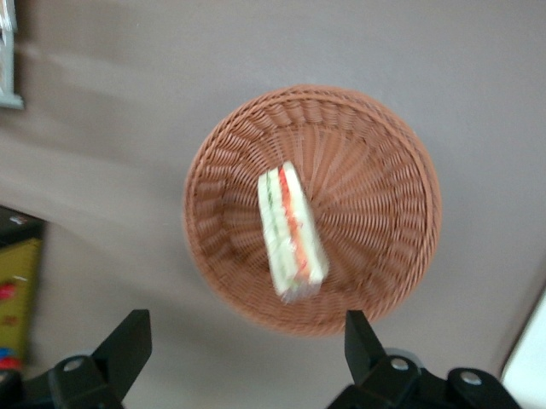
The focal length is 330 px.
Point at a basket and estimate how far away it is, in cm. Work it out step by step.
Pixel: (376, 171)
Endpoints: (184, 210), (440, 210)
Apparent size = 440 − 184 = 256 px
Real size ≈ 28.9 cm
Depth = focal length × real size ÷ apparent size = 330 × 28.9 ÷ 256 = 37.3 cm
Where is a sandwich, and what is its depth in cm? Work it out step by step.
Pixel: (292, 233)
Endpoints: (264, 240), (314, 224)
Apparent size = √((314 − 264)² + (240 − 224)²) = 52 px
Real size ≈ 5.4 cm
Depth = focal length × real size ÷ apparent size = 330 × 5.4 ÷ 52 = 34.3 cm
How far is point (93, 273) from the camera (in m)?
0.48
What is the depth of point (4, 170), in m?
0.46
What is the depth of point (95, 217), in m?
0.46
